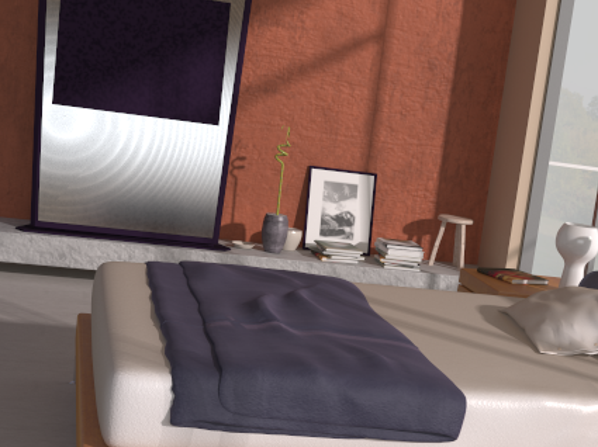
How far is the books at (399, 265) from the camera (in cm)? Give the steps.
Edge pixels: (378, 262), (420, 265)
Real size: about 27.5 cm
Size in the image = sqrt((420 - 378)^2 + (265 - 262)^2) = 42 px
Focal length: about 1250 px
Depth = focal length * real size / size in the image = 1250 * 27.5 / 42 = 818.5 cm
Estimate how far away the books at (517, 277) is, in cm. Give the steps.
Edge pixels: (477, 271), (548, 280)
Real size: about 36.3 cm
Size in the image = sqrt((548 - 477)^2 + (280 - 271)^2) = 72 px
Depth = focal length * real size / size in the image = 1250 * 36.3 / 72 = 630.2 cm
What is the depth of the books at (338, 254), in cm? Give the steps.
Edge pixels: (311, 249), (365, 254)
Real size: about 35.1 cm
Size in the image = sqrt((365 - 311)^2 + (254 - 249)^2) = 54 px
Depth = focal length * real size / size in the image = 1250 * 35.1 / 54 = 812.5 cm
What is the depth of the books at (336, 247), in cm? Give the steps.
Edge pixels: (315, 245), (364, 249)
Real size: about 31.7 cm
Size in the image = sqrt((364 - 315)^2 + (249 - 245)^2) = 49 px
Depth = focal length * real size / size in the image = 1250 * 31.7 / 49 = 808.7 cm
